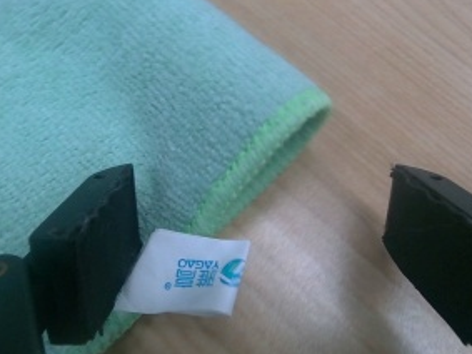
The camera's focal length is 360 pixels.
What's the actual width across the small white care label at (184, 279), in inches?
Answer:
roughly 0.9 in
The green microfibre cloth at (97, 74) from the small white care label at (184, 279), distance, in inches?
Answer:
Best guess: 2.3 in.
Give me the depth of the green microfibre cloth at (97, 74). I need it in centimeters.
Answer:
The green microfibre cloth at (97, 74) sits about 9.9 cm away.
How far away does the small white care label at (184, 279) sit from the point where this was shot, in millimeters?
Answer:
Close to 80 mm.
